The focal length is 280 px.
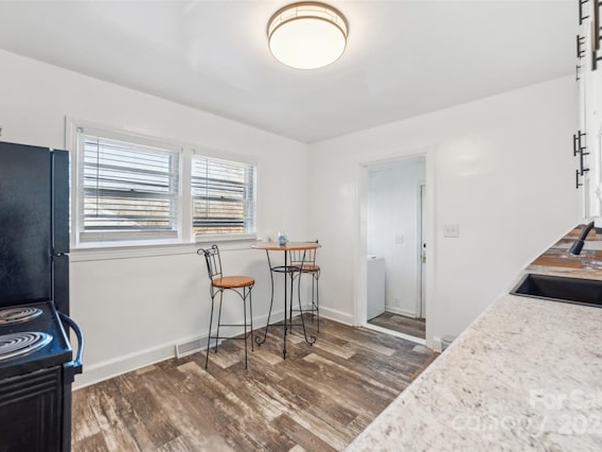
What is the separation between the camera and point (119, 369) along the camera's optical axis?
2.26 metres

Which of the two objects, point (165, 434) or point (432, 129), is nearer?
point (165, 434)

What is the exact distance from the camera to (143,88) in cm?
234

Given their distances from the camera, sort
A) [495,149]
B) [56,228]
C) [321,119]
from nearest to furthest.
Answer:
[56,228] → [495,149] → [321,119]

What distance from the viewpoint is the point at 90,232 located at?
217 centimetres

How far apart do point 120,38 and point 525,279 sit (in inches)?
112

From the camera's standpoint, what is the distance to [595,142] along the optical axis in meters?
0.90

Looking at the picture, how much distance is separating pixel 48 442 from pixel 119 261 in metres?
1.70

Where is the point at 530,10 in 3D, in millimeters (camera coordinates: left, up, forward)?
(-1216, 1144, 1470)

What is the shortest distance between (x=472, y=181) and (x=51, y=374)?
9.97ft

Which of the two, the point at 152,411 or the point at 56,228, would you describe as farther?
the point at 152,411

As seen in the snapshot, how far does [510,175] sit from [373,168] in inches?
83.2

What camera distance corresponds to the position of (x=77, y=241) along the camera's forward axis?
6.92 feet

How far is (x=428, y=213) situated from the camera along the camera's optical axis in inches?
111

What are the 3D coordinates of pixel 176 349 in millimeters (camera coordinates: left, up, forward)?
(1156, -1145, 2558)

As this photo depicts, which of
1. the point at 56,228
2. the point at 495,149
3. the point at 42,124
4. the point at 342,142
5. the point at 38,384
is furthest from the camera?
the point at 342,142

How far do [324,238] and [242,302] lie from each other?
4.49 feet

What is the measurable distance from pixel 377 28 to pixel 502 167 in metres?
1.68

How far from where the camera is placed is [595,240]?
1872 millimetres

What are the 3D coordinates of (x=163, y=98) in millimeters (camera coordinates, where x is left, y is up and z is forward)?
(1254, 1166, 2516)

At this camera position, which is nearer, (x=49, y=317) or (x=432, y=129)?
(x=49, y=317)

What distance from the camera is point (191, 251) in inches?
107

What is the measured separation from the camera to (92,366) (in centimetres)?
214
